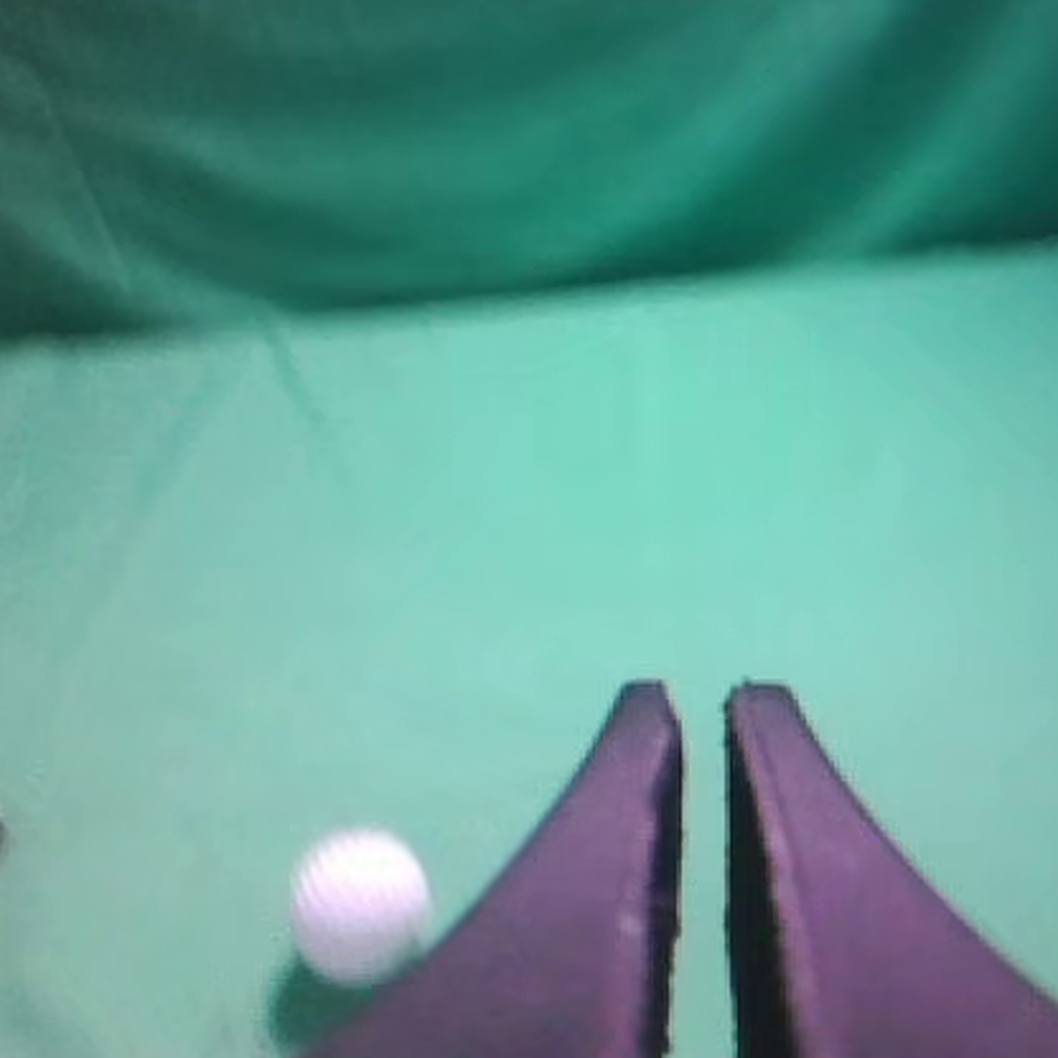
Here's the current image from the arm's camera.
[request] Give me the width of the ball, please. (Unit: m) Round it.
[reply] ~0.04 metres.
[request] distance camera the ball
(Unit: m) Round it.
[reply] ~0.36 metres.
